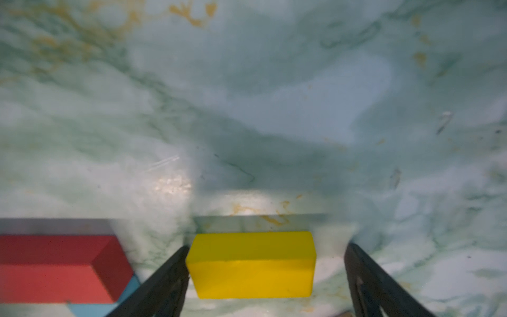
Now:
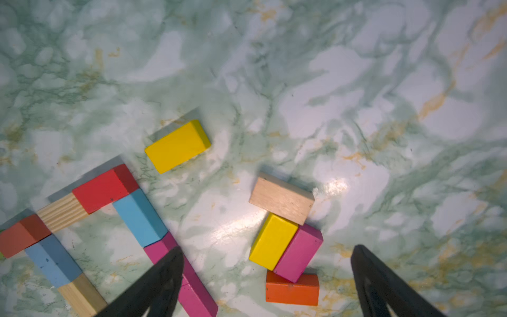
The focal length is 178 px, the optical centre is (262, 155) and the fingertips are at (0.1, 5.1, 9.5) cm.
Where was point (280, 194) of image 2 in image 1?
out of view
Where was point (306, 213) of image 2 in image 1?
out of view
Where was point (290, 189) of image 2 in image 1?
out of view
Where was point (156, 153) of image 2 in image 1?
[211, 274]
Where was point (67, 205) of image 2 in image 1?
out of view
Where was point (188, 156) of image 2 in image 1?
[271, 294]
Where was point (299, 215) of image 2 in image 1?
out of view
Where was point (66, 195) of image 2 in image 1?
out of view
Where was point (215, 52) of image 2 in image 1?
[427, 147]
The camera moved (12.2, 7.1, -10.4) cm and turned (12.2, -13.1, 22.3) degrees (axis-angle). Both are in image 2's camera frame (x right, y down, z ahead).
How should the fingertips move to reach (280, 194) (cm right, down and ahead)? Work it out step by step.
In image 1: out of view, so can't triangulate
Depth by eye ~ 17.5 cm
Right of the camera ~ 1.8 cm
Down from the camera ~ 3.6 cm
Offset = (right, down, depth) - fingertips = (1.8, 3.6, 17.5) - (0.1, 5.1, 9.5) = (1.7, -1.5, 8.0) cm
Between the fingers? no
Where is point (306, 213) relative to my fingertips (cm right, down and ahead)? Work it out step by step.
In image 1: out of view, so can't triangulate
Depth by eye ~ 17.8 cm
Right of the camera ~ 4.4 cm
Down from the camera ~ 5.4 cm
Offset = (right, down, depth) - fingertips = (4.4, 5.4, 17.8) - (0.1, 5.1, 9.5) = (4.3, 0.3, 8.3) cm
Between the fingers? no
